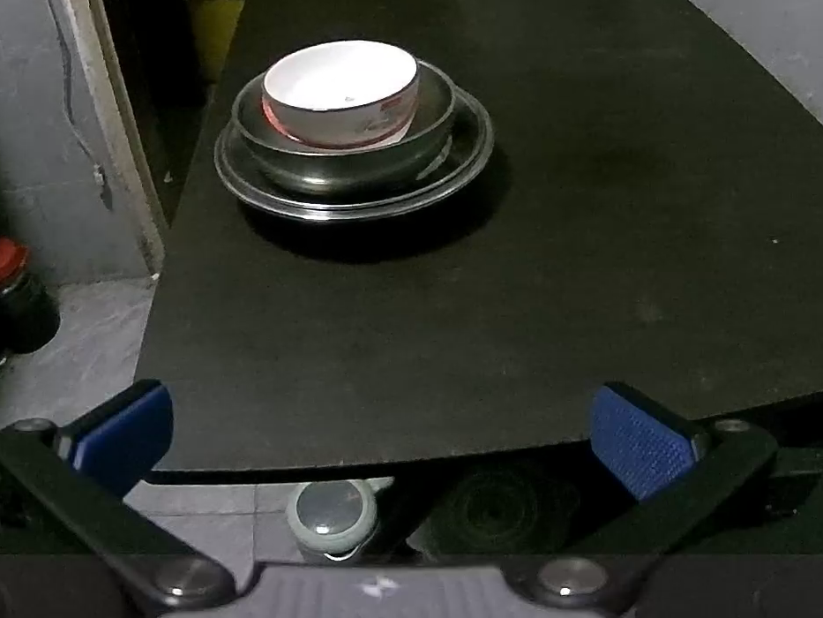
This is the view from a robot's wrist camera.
So if the white bowl near (336,94) were to go to where the steel bowl near (296,167) is, what's that move in the camera's left/right, up/down and forward/back? Give it in cm. Count right and down and forward as positive.
Answer: [-2.0, 3.8, 0.0]
Is the white bowl near (336,94) too wide for the robot's fingers, which open to 4.6 centimetres? Return a boolean.
Answer: True
